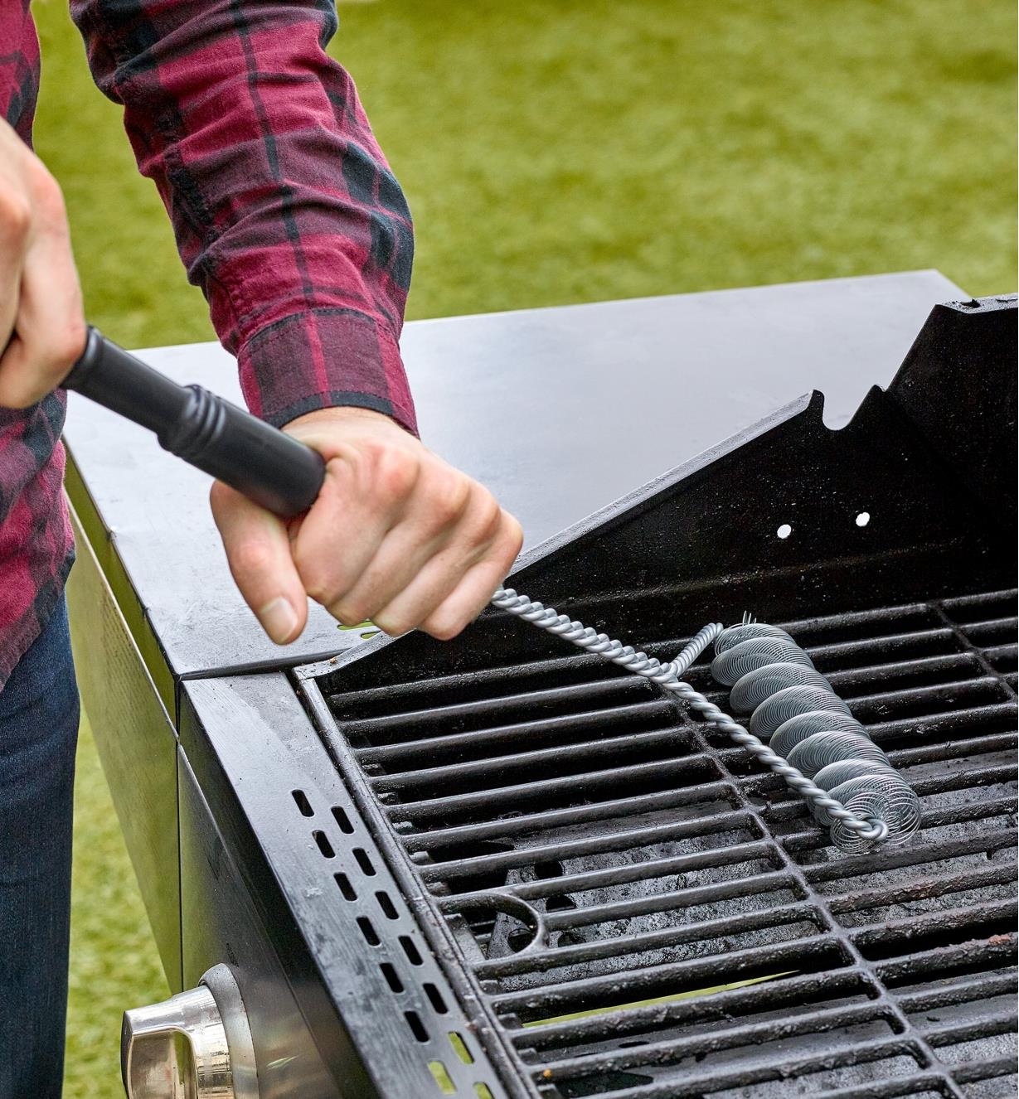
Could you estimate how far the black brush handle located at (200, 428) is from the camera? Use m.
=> 0.724m
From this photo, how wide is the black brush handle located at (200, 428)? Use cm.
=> 2.4cm
